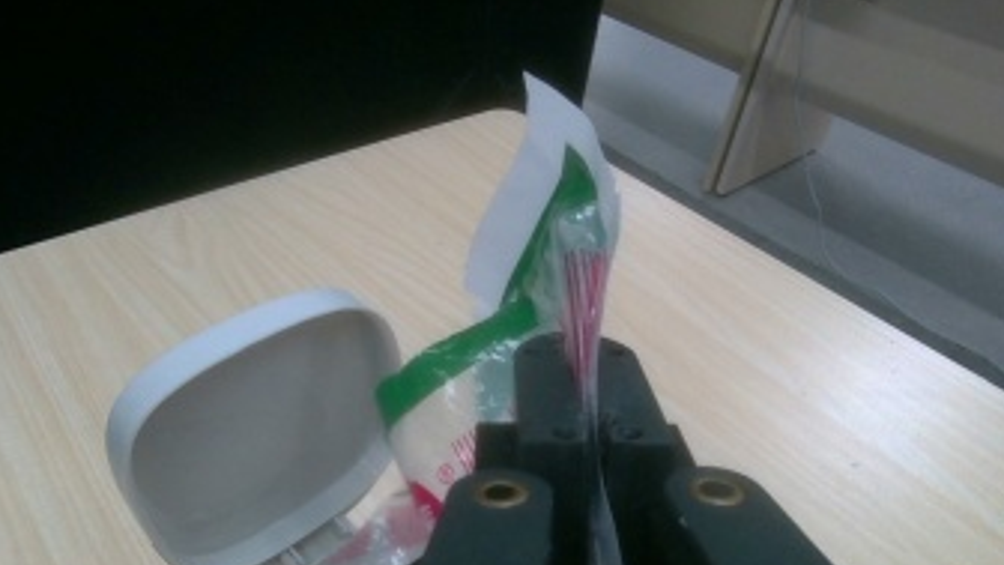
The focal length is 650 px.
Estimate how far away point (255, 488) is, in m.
0.173
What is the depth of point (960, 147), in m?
1.386
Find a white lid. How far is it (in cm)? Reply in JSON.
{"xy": [246, 428], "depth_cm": 15.7}
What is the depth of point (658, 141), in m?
2.073
